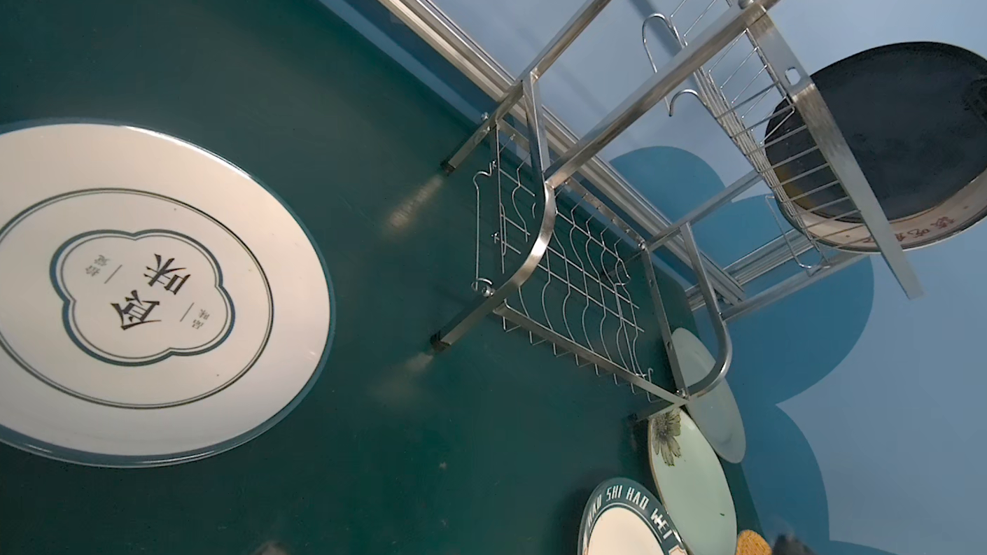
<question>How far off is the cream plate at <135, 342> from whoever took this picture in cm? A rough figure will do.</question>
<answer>25 cm.</answer>
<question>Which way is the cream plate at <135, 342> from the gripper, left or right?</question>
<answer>Left.</answer>
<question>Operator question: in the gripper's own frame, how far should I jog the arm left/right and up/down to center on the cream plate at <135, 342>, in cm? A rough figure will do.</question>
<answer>Left by 21 cm, down by 5 cm.</answer>
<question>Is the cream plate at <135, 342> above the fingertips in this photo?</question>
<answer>Yes.</answer>
